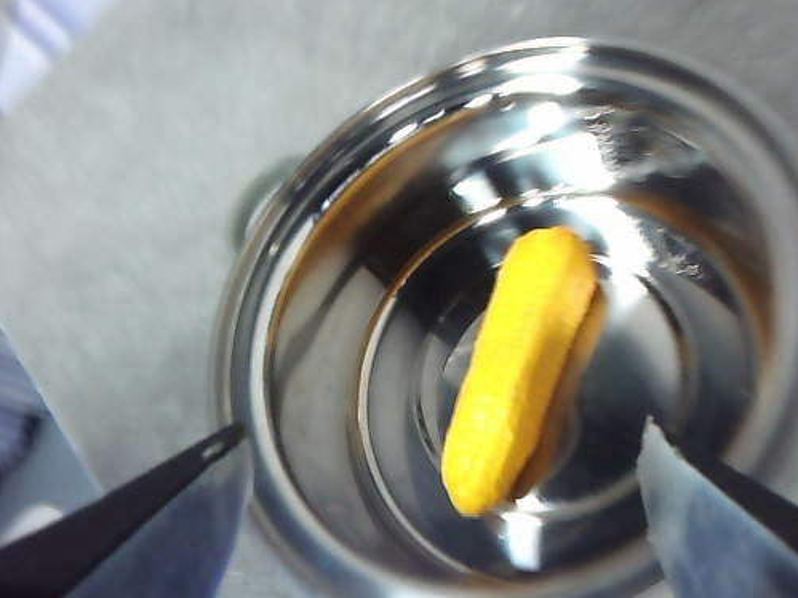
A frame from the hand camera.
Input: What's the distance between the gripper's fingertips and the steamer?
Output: 212 millimetres.
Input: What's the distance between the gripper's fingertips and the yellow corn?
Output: 170 millimetres.
